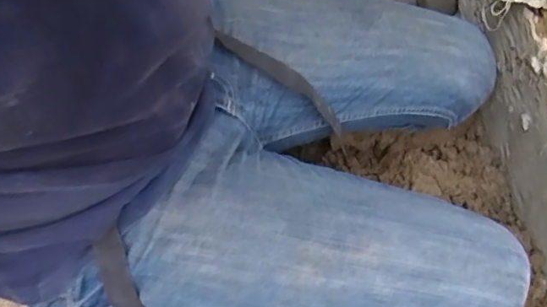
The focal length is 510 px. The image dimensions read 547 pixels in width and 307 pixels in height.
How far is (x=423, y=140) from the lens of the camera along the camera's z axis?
68.1cm

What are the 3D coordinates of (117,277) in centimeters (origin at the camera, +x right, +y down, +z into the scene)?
(-12.1, 9.9, 44.3)

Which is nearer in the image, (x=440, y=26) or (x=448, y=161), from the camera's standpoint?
(x=440, y=26)

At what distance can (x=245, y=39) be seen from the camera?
537 mm

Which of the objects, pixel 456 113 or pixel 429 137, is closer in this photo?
pixel 456 113

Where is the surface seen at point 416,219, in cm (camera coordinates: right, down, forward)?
(12.5, 5.8, 43.6)

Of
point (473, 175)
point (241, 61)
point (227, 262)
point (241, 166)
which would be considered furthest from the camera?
point (473, 175)

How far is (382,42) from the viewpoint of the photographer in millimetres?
548

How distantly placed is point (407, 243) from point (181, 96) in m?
0.22

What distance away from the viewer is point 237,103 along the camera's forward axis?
0.52 m

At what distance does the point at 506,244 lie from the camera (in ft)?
1.42

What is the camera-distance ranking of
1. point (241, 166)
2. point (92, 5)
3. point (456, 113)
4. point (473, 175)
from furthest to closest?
point (473, 175)
point (456, 113)
point (241, 166)
point (92, 5)

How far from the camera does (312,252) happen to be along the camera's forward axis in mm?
419

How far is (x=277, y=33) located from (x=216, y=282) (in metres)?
0.26

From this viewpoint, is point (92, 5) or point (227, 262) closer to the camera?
point (92, 5)

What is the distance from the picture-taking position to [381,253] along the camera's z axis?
41.1cm

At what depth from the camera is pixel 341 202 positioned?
0.44 meters

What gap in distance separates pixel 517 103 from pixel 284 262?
1.112 feet

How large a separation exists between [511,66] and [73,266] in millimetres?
489

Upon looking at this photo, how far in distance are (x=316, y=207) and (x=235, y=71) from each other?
0.17 metres

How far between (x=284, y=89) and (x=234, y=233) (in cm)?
17.5

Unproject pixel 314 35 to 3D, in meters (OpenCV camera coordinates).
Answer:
(0.045, -0.127, 0.546)

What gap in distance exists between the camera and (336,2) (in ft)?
1.84
